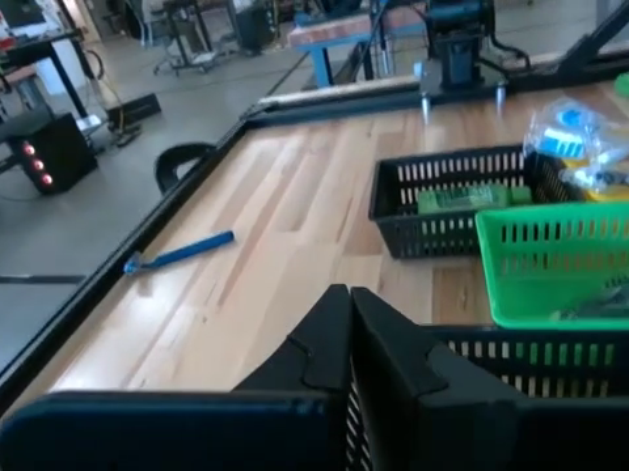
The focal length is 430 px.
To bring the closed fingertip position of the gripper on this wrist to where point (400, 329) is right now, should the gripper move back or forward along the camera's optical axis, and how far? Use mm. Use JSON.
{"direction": "back", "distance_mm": 30}

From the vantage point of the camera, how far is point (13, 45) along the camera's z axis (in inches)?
137.48

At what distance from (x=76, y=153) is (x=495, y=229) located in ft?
12.642

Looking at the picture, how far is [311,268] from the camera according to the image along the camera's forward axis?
1.291 ft

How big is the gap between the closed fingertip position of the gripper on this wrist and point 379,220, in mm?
234

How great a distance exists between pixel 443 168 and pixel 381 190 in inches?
2.69

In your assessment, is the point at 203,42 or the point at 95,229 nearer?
the point at 95,229

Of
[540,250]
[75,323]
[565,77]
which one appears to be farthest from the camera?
[565,77]

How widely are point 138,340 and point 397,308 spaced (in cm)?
22.0

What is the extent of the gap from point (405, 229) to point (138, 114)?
4690mm

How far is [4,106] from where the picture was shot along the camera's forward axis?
140.33 inches

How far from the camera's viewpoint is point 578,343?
217mm

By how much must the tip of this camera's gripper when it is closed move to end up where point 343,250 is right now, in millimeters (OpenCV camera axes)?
(19, -6, 297)

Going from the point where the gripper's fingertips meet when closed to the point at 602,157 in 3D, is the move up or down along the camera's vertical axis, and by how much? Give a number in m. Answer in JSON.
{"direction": "up", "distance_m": 0.071}

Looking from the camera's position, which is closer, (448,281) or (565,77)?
(448,281)

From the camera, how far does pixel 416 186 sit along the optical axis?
425mm

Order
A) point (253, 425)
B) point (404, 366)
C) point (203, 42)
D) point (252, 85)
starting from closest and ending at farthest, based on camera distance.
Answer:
point (253, 425)
point (404, 366)
point (252, 85)
point (203, 42)

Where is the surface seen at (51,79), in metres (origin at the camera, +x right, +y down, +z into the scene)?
(-2.631, -1.567, 4.188)

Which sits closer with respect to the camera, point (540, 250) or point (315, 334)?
point (315, 334)

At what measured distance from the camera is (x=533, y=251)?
0.313 m

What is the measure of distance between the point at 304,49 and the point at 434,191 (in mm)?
1505

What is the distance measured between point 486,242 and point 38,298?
236.9 centimetres

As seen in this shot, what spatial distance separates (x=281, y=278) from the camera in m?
0.392

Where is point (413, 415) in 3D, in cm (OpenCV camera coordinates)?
(1.4, 2.6, 6.0)

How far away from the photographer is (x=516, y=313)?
11.53 inches

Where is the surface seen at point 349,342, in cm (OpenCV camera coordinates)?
(0.6, 2.0, 7.8)

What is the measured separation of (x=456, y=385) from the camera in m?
0.060
